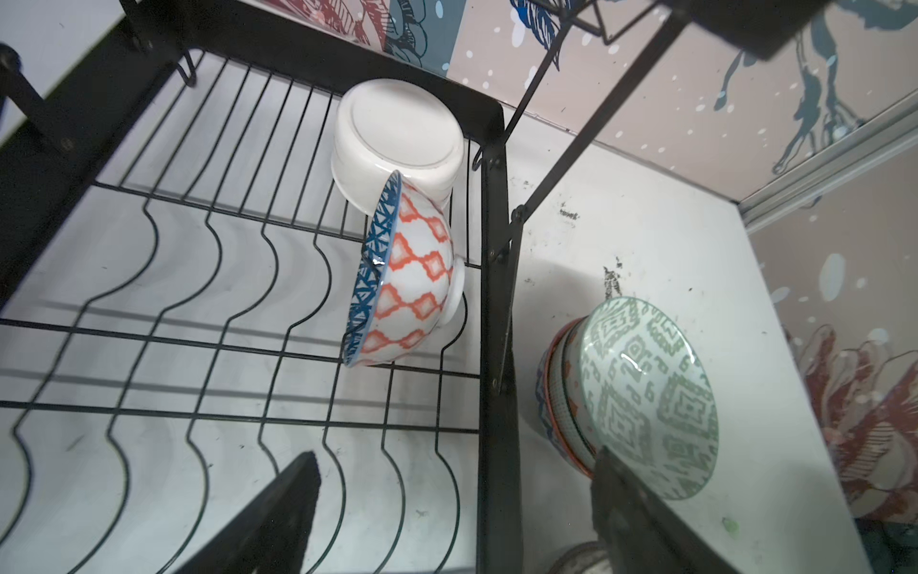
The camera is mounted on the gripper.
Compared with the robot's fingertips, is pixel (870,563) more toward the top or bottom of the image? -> bottom
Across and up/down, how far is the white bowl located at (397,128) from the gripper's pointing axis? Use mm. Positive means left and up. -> 42, 75
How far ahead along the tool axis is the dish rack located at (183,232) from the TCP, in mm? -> 163
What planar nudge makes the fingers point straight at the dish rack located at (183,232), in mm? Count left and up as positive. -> 194, 14
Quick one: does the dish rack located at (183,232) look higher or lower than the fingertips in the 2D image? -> higher
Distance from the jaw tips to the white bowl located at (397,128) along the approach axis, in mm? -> 207
